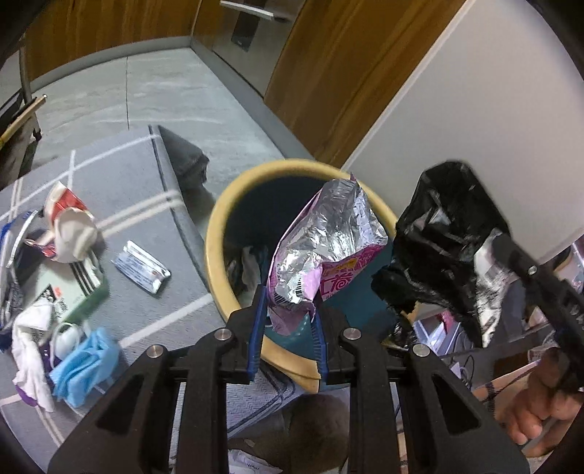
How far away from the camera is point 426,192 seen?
14.2cm

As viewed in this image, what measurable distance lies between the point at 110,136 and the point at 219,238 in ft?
0.850

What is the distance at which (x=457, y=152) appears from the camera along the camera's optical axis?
0.679 ft

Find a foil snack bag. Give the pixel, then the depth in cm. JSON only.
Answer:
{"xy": [321, 248], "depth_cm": 11.3}

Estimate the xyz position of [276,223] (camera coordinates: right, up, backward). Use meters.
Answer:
(-0.020, 0.025, -0.352)

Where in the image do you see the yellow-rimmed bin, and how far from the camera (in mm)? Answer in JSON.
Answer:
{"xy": [219, 233], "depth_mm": 191}

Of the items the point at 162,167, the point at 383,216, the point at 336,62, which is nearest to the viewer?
the point at 162,167

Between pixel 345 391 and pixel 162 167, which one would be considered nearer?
pixel 162 167

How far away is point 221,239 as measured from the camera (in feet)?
0.620

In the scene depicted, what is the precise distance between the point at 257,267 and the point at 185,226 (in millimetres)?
189

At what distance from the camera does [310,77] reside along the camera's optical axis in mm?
456

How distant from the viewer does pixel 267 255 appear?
0.403 metres

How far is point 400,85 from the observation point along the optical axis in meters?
0.305

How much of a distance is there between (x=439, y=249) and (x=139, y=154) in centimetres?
33.7

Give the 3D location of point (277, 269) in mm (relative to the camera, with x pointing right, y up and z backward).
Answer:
(-6, -14, -107)

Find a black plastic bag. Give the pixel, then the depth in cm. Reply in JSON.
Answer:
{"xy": [445, 233], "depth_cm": 12.8}

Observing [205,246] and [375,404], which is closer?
[375,404]

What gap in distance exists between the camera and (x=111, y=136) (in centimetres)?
23.0

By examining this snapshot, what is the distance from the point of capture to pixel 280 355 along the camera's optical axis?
15.9 cm

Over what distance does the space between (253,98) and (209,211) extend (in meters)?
0.471
